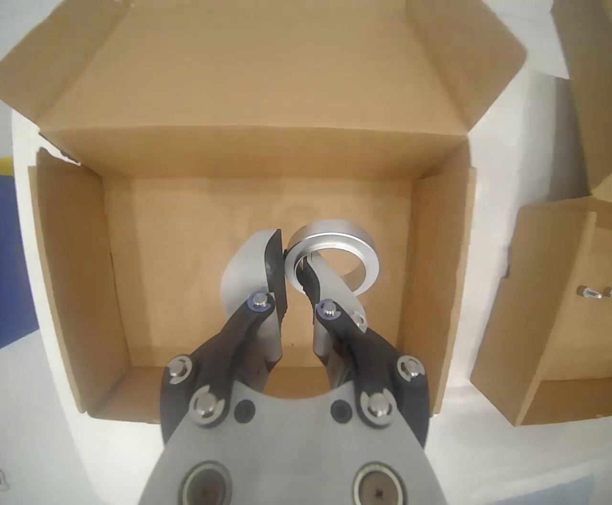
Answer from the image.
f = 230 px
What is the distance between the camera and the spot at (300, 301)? around 9.4 in
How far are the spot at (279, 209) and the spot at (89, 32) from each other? around 9.3 in
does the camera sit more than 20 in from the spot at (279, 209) no
